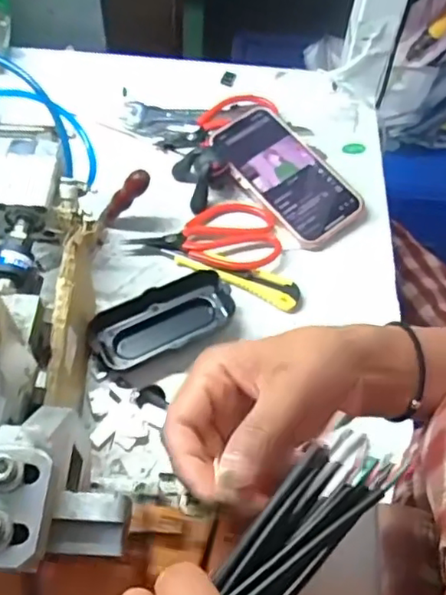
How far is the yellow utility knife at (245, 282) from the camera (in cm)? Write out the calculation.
Opposite edges: (176, 253), (300, 309)
Physical span parallel to the image plane ≈ 11.5 cm
Span in the image = √((300 − 176)² + (309 − 253)²) = 136 px
Focal length ≈ 600 px
Distance = focal length × physical span ÷ span in the image = 600 × 11.5 ÷ 136 = 50.7 cm
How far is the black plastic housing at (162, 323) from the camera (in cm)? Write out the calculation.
Opposite edges: (89, 350), (230, 293)
Physical span parallel to the image plane ≈ 12.0 cm
Span in the image = √((230 − 89)² + (350 − 293)²) = 152 px
Distance = focal length × physical span ÷ span in the image = 600 × 12.0 ÷ 152 = 47.4 cm
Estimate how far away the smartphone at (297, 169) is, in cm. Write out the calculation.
Opposite edges: (230, 122), (343, 233)
Physical span parallel to the image plane ≈ 14.9 cm
Span in the image = √((343 − 230)² + (233 − 122)²) = 158 px
Distance = focal length × physical span ÷ span in the image = 600 × 14.9 ÷ 158 = 56.6 cm
